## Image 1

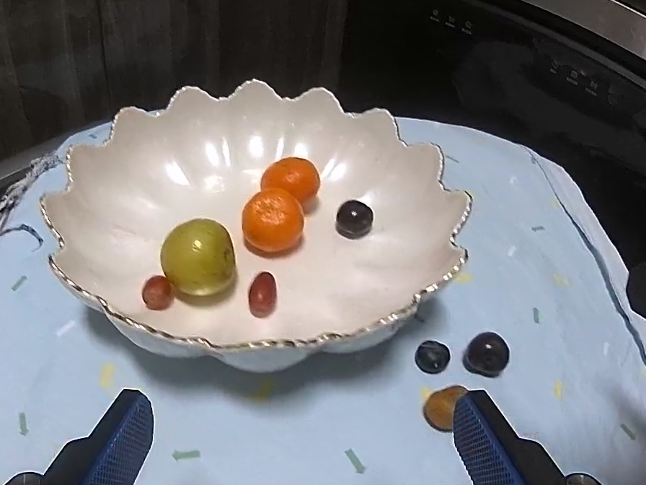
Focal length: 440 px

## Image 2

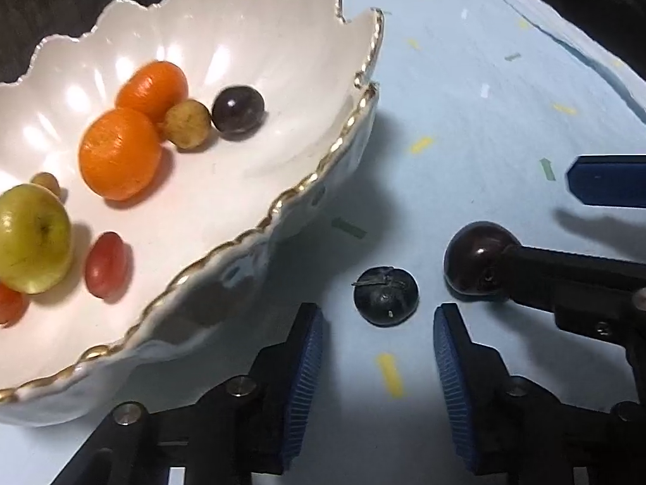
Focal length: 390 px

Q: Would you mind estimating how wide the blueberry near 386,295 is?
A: 0.022 metres
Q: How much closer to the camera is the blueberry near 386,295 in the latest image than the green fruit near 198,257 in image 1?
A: 0.128 metres
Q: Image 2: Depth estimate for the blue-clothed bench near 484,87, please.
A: 0.218 metres
